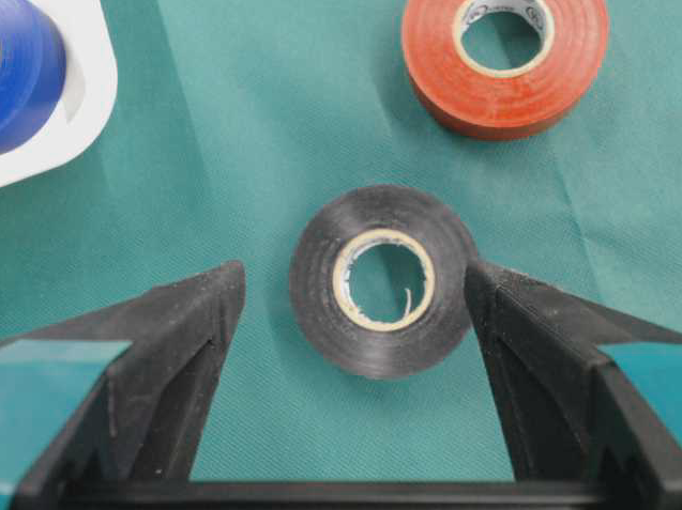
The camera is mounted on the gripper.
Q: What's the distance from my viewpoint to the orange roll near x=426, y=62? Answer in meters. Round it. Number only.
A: 0.25
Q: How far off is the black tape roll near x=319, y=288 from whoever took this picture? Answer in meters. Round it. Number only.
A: 0.25
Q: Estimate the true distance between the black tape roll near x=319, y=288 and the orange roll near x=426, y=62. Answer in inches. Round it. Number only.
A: 4
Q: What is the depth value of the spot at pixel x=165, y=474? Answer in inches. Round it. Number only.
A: 5
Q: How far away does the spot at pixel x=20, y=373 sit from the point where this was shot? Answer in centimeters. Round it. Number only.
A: 9
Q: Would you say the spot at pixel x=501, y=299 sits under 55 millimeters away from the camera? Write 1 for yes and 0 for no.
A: 0
